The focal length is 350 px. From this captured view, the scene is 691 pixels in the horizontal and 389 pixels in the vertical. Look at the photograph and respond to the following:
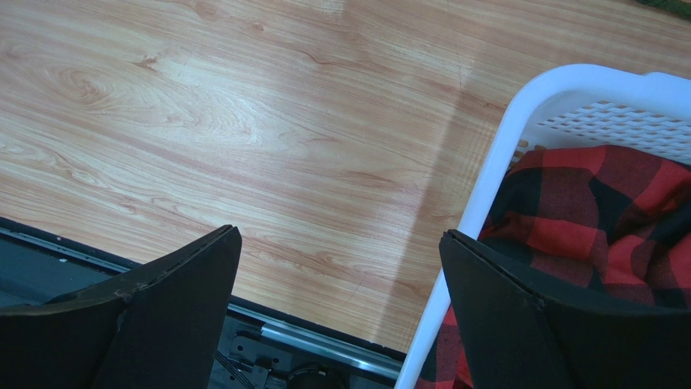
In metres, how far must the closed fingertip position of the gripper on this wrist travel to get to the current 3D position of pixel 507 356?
0.078

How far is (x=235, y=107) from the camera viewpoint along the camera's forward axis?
31.9cm

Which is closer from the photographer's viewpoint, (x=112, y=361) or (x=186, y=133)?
(x=112, y=361)

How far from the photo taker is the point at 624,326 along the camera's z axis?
52mm

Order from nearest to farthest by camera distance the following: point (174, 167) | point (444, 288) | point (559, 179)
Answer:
point (444, 288) < point (559, 179) < point (174, 167)

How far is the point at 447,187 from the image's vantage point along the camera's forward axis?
0.315 meters

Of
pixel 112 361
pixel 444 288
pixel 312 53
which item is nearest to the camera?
pixel 112 361

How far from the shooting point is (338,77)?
0.303 meters

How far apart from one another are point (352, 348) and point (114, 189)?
29.6 centimetres

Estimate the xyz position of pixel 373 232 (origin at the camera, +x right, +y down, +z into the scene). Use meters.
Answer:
(0.031, 0.037, 0.332)

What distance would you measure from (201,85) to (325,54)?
11.8 cm

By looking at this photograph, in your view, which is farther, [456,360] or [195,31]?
[195,31]

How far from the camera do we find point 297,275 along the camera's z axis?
35.2cm

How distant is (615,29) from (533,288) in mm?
297

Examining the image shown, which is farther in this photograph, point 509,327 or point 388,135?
point 388,135

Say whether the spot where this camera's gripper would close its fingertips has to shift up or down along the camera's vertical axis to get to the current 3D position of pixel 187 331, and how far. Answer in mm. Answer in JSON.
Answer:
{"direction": "down", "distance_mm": 23}

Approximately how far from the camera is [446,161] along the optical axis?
309 millimetres

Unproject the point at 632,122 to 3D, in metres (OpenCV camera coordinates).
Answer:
(0.170, -0.041, 0.201)

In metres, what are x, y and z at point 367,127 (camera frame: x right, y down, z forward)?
(0.023, -0.058, 0.310)

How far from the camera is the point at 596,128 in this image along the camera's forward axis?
226mm

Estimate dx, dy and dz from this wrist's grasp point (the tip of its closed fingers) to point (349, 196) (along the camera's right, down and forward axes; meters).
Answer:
(0.008, -0.014, 0.177)

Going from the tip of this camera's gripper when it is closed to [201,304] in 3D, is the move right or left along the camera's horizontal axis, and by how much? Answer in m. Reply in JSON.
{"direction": "left", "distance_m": 0.044}

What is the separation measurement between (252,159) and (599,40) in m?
0.308

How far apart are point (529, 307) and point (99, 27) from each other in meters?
0.398

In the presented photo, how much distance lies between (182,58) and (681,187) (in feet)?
1.344

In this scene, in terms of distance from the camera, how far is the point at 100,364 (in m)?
0.065

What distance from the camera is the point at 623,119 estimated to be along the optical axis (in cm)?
20.0
